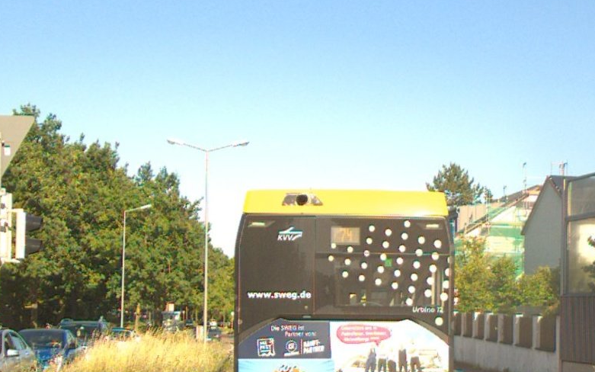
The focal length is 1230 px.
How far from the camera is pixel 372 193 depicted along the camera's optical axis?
45.6ft

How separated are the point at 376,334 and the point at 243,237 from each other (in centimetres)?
182

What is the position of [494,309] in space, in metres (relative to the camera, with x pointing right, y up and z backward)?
(7.88, -4.66, -48.63)

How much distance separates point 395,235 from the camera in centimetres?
1371

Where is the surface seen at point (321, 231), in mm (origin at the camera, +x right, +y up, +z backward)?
(278, -484, -13722)

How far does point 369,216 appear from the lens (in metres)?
13.7

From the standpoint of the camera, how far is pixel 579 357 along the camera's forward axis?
32.8m

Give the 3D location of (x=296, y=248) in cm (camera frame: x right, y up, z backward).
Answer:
(-1, -67, -1371)

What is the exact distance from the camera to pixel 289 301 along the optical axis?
13659 mm

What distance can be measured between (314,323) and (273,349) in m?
0.53

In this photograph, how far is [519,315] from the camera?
40.3 meters

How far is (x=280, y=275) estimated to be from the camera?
45.0ft

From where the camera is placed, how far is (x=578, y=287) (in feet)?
110

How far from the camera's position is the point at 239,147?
5182 cm

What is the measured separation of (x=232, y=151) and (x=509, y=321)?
1500cm
